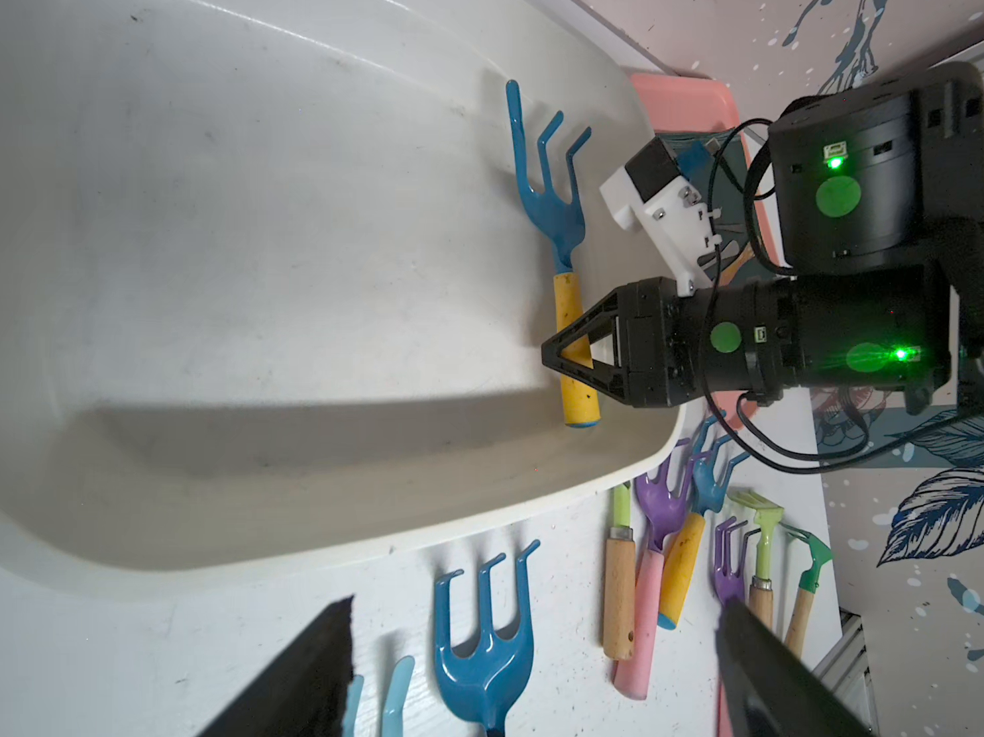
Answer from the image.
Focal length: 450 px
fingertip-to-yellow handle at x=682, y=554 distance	0.354 m
